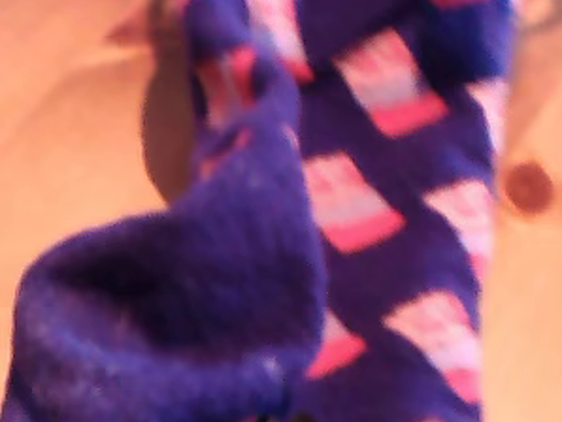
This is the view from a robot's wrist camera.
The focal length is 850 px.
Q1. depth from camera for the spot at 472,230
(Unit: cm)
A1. 16 cm

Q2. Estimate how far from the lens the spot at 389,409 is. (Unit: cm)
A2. 14 cm

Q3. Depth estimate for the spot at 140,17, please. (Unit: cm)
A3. 21 cm

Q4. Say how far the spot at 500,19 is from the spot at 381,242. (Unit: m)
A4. 0.06 m

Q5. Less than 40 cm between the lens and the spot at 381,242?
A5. yes

